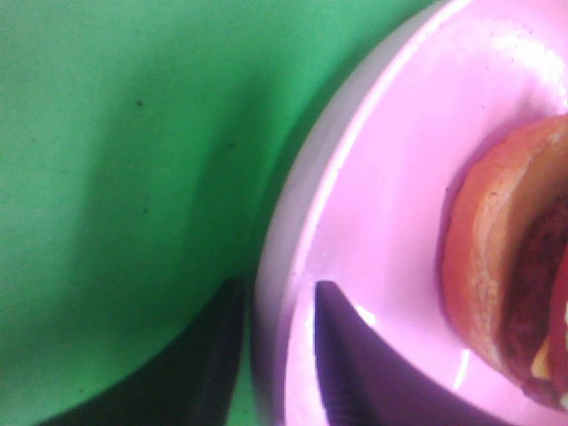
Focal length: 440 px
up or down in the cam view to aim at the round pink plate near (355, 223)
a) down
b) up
b
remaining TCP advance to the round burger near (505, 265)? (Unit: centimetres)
2.0 cm
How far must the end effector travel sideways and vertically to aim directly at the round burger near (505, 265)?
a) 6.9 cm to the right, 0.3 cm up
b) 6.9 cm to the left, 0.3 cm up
a
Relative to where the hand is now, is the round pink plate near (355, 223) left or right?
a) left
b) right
b
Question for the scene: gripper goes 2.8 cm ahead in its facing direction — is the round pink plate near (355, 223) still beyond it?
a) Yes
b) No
b
